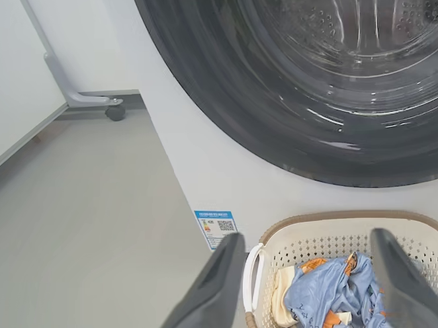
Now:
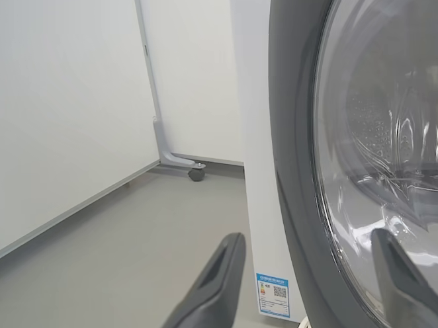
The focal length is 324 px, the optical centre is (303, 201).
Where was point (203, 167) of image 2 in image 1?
[121, 103]
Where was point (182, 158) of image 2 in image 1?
[93, 96]
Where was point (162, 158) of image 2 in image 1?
[69, 100]
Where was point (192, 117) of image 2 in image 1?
[90, 43]
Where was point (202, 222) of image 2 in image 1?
[133, 166]
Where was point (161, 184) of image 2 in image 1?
[77, 130]
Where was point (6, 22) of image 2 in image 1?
out of view
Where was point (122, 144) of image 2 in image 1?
[10, 92]
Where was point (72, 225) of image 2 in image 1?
out of view
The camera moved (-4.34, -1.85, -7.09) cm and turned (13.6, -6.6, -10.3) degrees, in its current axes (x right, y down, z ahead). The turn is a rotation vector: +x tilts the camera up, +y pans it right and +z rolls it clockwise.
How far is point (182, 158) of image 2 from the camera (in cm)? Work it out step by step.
Match in image 1: (93, 96)
Lens distortion: too large to triangulate
Estimated depth ≈ 124.3 cm
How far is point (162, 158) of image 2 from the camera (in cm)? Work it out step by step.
Match in image 1: (69, 100)
Lens distortion: too large to triangulate
Estimated depth ≈ 123.5 cm
